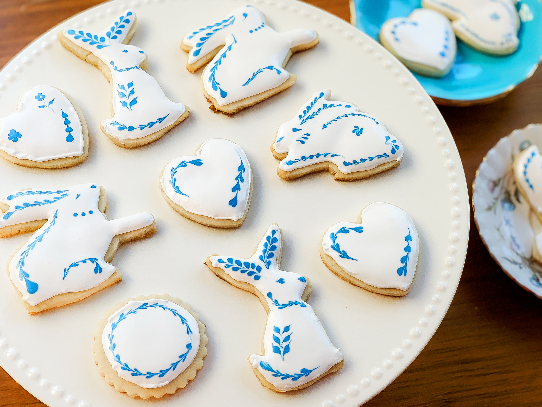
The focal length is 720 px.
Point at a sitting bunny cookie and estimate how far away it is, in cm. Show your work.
Location: (243, 58)
Opposite edges: (189, 70), (317, 41)
Size in the image = sqrt((317 - 189)^2 + (70 - 41)^2) = 131 px
True size: about 7.6 cm
Distance = focal length * true size / size in the image = 720 * 7.6 / 131 = 41.8 cm
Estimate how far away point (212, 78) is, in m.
0.411
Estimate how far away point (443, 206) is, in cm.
40.2
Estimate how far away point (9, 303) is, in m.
0.365
